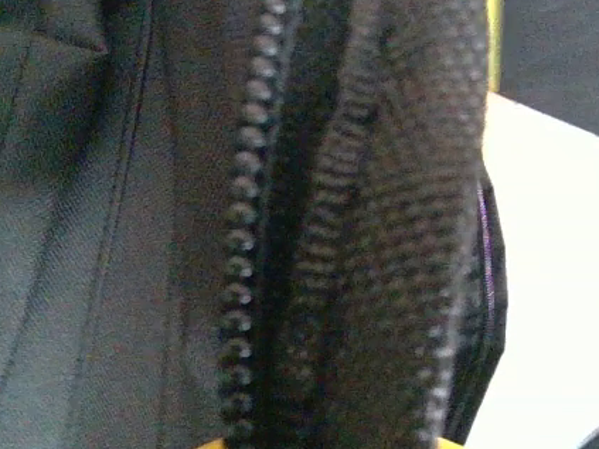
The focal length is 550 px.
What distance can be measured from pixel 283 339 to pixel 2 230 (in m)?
0.17

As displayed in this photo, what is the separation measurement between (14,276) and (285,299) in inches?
6.64

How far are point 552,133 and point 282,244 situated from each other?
17.30 inches

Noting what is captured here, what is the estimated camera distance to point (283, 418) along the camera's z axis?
6.3 cm

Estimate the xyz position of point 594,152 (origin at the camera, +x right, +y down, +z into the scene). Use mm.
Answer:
(255, -63, 467)

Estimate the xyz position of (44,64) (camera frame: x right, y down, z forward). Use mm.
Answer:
(-92, -58, 202)

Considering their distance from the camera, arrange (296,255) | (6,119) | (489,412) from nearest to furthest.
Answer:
(296,255)
(6,119)
(489,412)

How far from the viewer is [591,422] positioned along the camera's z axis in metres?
0.47

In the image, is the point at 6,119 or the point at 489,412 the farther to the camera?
the point at 489,412

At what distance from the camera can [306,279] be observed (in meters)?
0.06

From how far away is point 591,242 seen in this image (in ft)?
1.52

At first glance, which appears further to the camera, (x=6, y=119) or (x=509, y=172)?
(x=509, y=172)

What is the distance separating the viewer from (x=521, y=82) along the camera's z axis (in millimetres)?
138

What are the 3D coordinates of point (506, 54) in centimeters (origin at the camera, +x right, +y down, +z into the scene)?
(5.3, -4.3, 13.9)

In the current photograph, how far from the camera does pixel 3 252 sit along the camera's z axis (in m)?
0.20

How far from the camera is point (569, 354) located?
45.7 centimetres

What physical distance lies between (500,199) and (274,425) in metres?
0.39

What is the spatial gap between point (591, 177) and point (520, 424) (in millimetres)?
216

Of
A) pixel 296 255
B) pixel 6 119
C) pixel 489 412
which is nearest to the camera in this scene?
pixel 296 255

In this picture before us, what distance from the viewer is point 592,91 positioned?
0.13 meters

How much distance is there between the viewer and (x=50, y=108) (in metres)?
0.20
